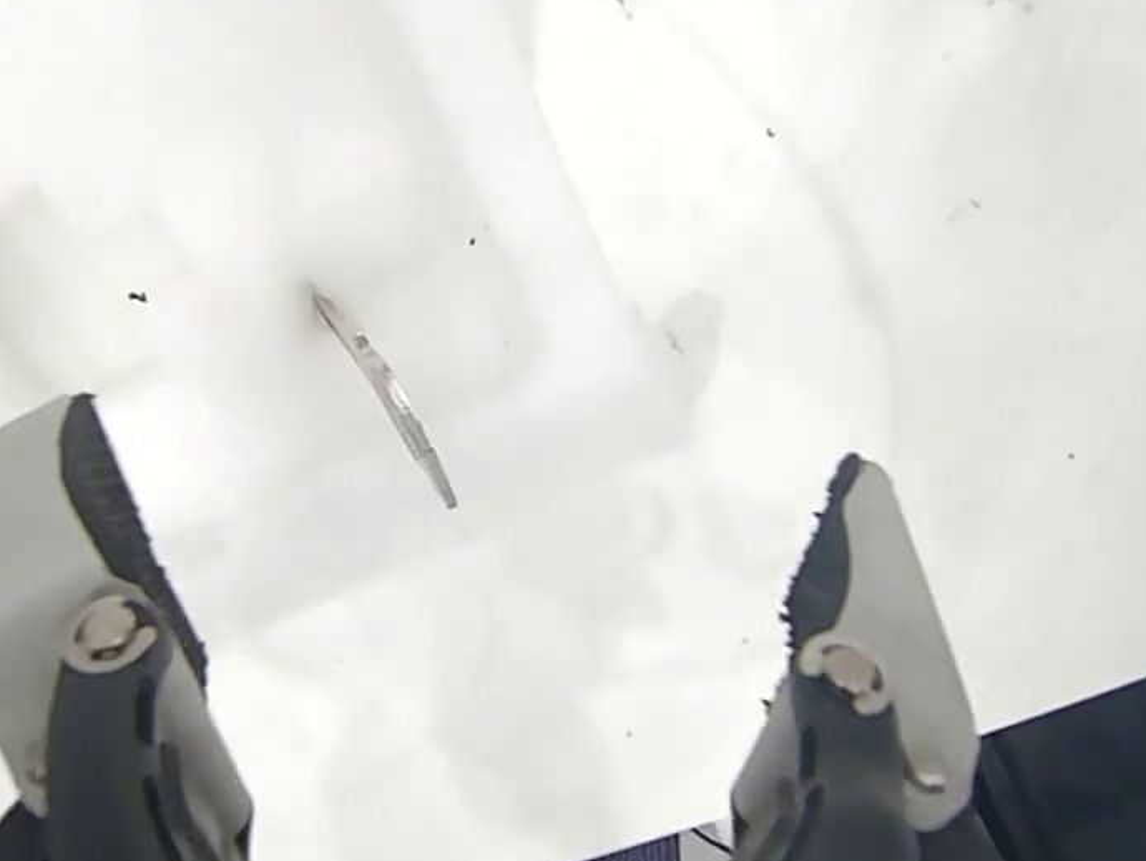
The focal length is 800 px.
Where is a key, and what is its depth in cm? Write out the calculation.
Location: (382, 379)
Edges: (321, 291), (456, 496)
Size in pixels = √((456 - 321)² + (496 - 291)²) = 245 px
Real size ≈ 5.9 cm
Depth = focal length · real size / size in pixels = 800 · 5.9 / 245 = 19.3 cm
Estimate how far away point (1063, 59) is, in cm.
15.9
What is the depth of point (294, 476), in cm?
19.8
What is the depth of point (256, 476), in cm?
19.8
